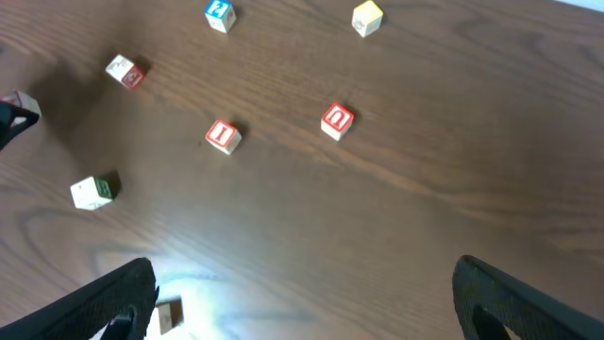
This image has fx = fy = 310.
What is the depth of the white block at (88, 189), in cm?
38.2
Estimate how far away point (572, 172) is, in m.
0.381
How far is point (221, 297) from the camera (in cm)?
36.5
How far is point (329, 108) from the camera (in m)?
0.420
